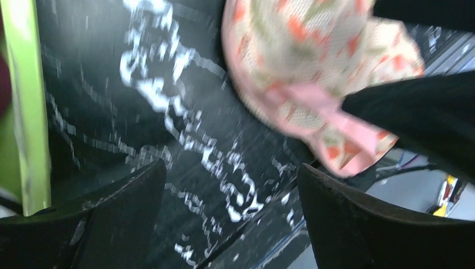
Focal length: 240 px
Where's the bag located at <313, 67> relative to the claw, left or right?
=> Right
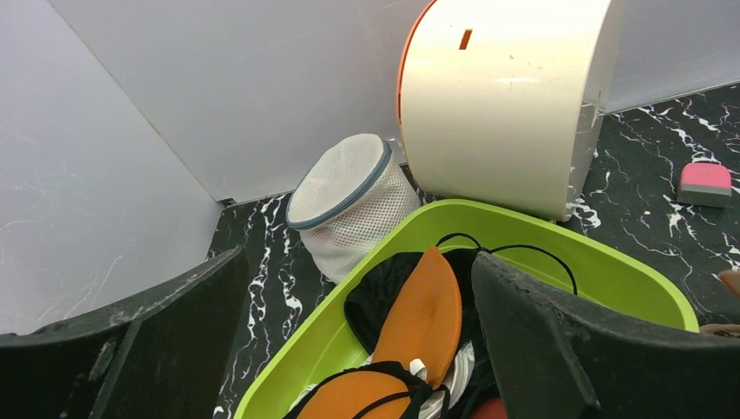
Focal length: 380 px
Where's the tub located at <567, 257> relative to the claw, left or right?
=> Right
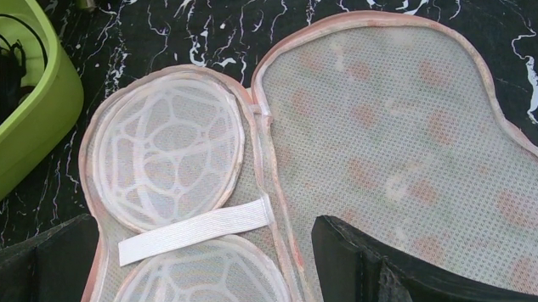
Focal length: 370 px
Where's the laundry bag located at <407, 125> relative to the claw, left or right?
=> Right
